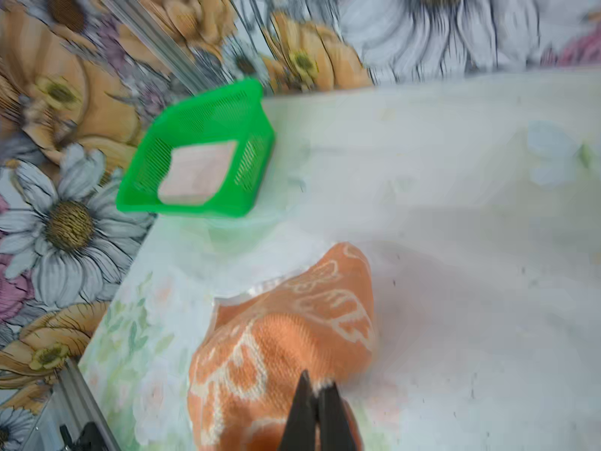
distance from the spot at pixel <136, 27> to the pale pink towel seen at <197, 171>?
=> The spot at pixel <136, 27> and the pale pink towel seen at <197, 171> are 13.2 inches apart.
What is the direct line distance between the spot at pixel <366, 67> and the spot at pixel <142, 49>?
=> Measured in 3D, the distance from the spot at pixel <366, 67> to the spot at pixel <142, 49> is 21.2 inches.
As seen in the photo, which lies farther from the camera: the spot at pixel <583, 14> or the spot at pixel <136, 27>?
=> Of the pair the spot at pixel <583, 14> and the spot at pixel <136, 27>, the one farther out is the spot at pixel <136, 27>.
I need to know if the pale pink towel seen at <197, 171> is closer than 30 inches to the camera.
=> Yep
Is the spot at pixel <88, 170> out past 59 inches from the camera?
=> Nope
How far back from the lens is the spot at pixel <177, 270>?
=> The depth of the spot at pixel <177, 270> is 21.5 inches.
